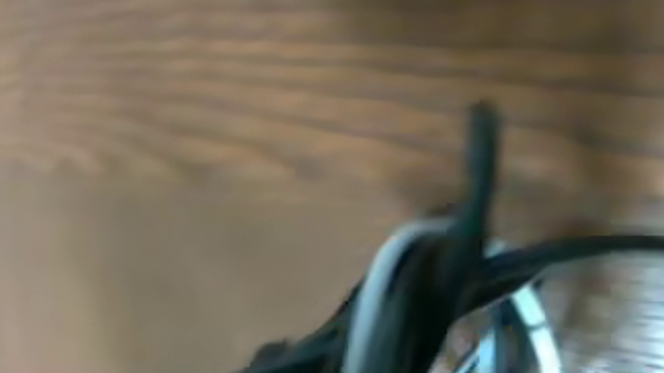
The camera sees the point at 515,253 at a depth of 8.5 in.
Between the point at 93,285 and the point at 628,255, the one that comes first in depth is the point at 628,255.
Looking through the camera, the point at 316,52 is about 10.9 in away.
Of the point at 607,310 and the point at 294,246, the one in front from the camera's view is the point at 607,310.
